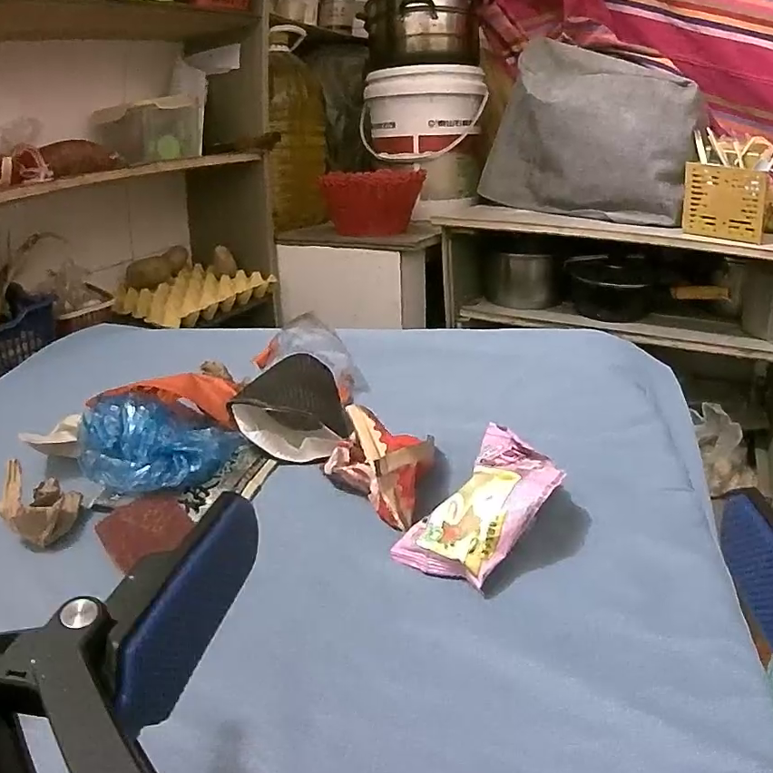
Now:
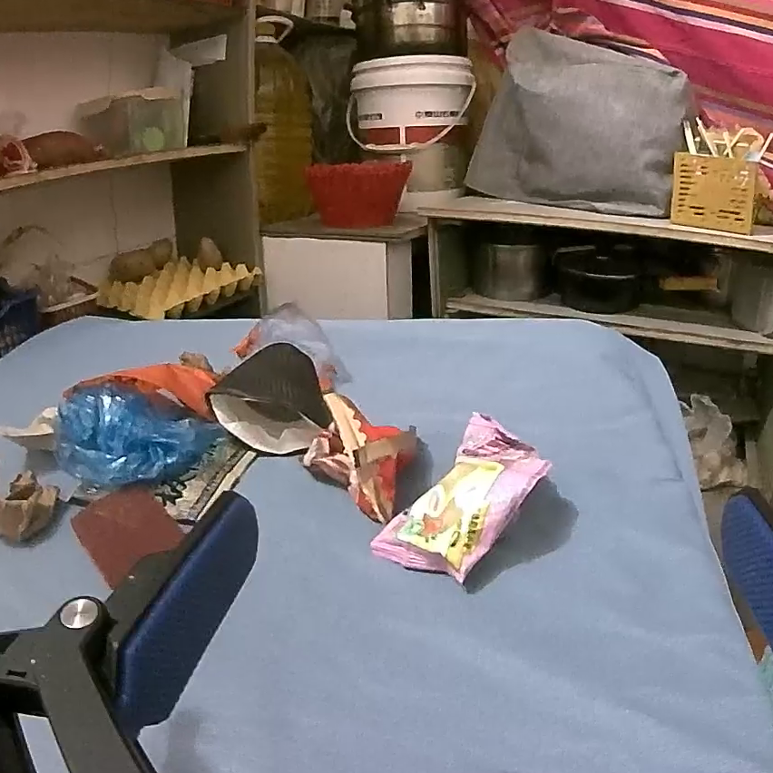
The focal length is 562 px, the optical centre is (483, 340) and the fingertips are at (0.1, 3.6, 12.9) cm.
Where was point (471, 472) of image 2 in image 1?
[488, 481]
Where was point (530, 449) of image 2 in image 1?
[545, 459]
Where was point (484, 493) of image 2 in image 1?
[501, 501]
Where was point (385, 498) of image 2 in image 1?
[404, 506]
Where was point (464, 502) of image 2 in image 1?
[481, 510]
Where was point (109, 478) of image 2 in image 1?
[133, 485]
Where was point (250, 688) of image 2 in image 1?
[269, 687]
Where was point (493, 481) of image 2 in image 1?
[509, 490]
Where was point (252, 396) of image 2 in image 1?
[273, 405]
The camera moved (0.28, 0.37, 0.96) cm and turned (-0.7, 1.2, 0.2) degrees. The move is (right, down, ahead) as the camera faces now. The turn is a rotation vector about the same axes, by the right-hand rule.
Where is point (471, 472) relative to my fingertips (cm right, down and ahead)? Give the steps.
Same point in image 1: (488, 481)
Lens distortion: small
Corrected for the turn = (488, 481) rotated by (0.7, -1.2, -0.2) degrees = (477, 474)
Disparity in x = 477 - 471 = 6 px, too small to triangulate
Estimated depth: about 27.5 cm
Right of the camera = (x - centre x) * depth / focal length = (471 - 483) * 27.5 / 562 = -0.6 cm
Down from the camera = (y - centre y) * depth / focal length = (472 - 340) * 27.5 / 562 = 6.5 cm
From the fingertips = (right, down, depth) - fingertips = (-0.6, 6.5, 27.5) - (0.1, 3.6, 12.9) = (-0.7, 2.9, 14.6) cm
Is that point where the fingertips would close? no
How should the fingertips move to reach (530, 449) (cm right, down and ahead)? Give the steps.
Same point in image 1: (545, 459)
Lens distortion: small
Corrected for the turn = (545, 459) rotated by (0.7, -1.2, -0.2) degrees = (533, 451)
Disparity in x = 533 - 530 = 3 px, too small to triangulate
Estimated depth: about 31.7 cm
Right of the camera = (x - centre x) * depth / focal length = (530 - 483) * 31.7 / 562 = 2.7 cm
Down from the camera = (y - centre y) * depth / focal length = (449 - 340) * 31.7 / 562 = 6.1 cm
From the fingertips = (right, down, depth) - fingertips = (2.7, 6.1, 31.7) - (0.1, 3.6, 12.9) = (2.6, 2.5, 18.8) cm
Is that point where the fingertips would close? no
